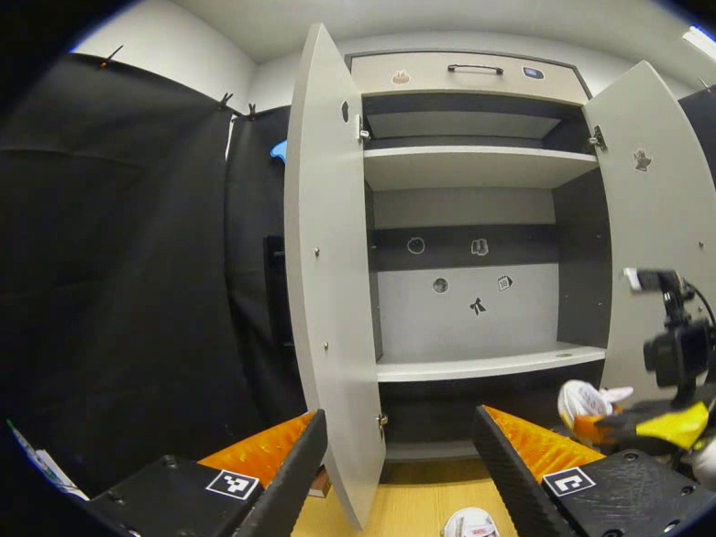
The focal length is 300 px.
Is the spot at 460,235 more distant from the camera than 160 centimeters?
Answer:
No
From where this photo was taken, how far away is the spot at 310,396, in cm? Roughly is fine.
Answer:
22 centimeters
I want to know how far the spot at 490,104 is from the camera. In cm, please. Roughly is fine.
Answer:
45 centimeters
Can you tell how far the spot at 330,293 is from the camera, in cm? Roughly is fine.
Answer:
28 centimeters
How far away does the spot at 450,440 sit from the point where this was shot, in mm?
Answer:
462 millimeters
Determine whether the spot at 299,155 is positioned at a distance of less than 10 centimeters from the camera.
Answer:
No
